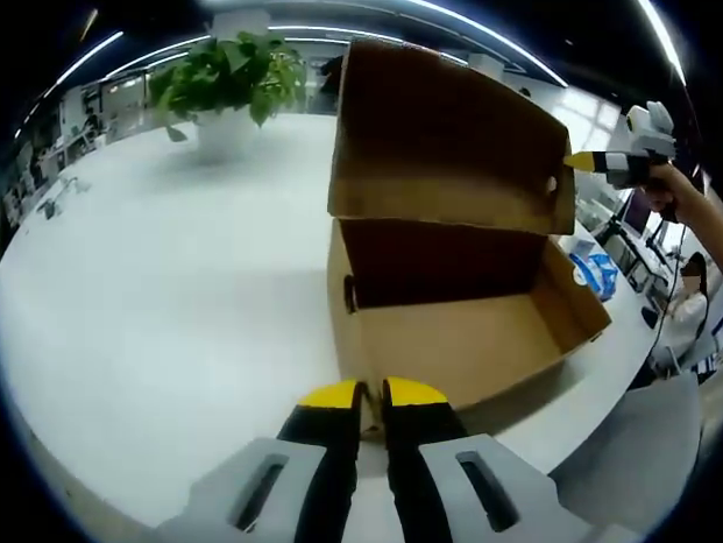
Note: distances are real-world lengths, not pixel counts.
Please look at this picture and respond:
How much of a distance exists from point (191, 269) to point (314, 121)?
77.0 centimetres

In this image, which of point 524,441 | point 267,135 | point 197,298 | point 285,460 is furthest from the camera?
point 267,135

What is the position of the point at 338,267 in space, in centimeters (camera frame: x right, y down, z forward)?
(-1.6, -0.3, 17.4)

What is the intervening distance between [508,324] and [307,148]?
565mm

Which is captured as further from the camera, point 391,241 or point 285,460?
point 391,241

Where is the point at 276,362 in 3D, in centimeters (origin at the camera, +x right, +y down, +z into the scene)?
(-7.2, 7.7, 19.0)

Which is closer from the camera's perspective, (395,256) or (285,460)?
(285,460)

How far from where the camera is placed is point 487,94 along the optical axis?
178 millimetres

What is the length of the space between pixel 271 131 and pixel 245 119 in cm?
27.9

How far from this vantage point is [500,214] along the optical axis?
0.232 metres

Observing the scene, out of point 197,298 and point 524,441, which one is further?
point 197,298

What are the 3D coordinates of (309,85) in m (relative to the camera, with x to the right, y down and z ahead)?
(-0.667, -2.243, 2.313)

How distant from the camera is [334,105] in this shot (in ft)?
7.562

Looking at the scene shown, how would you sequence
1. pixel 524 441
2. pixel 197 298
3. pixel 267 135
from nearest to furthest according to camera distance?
1. pixel 524 441
2. pixel 197 298
3. pixel 267 135

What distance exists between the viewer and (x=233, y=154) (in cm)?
44.6

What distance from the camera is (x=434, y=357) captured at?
21.2 cm

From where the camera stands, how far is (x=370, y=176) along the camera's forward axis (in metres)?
0.195

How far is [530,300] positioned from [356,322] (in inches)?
11.62

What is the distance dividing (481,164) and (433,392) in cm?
22.7

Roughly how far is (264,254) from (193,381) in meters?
0.164

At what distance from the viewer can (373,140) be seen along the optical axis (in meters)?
0.185

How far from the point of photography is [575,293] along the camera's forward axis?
223mm

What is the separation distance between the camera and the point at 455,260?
23.9 cm
